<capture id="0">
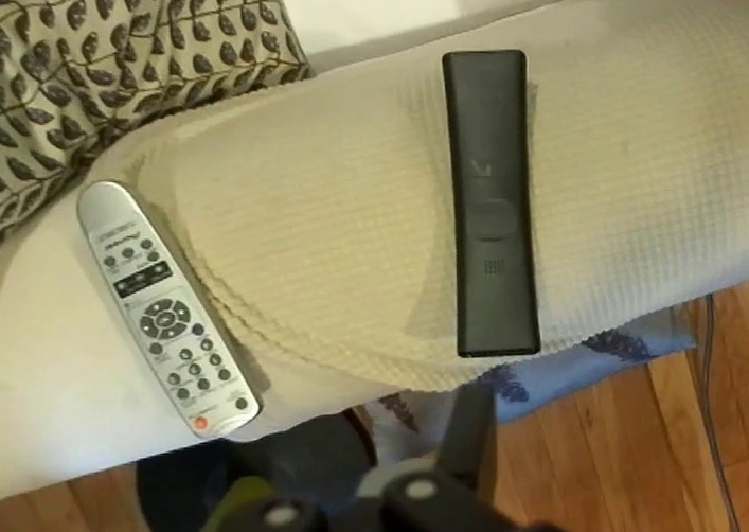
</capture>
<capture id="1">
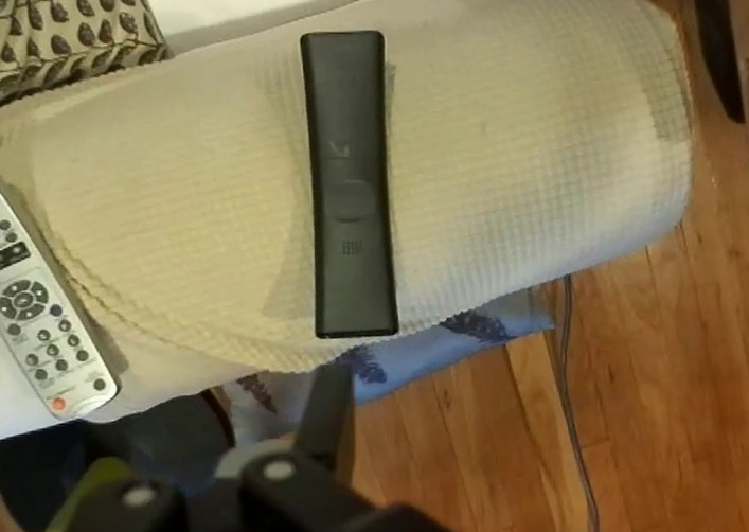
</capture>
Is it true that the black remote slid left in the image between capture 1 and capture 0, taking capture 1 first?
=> no
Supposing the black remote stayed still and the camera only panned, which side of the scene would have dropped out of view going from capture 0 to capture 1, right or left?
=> left
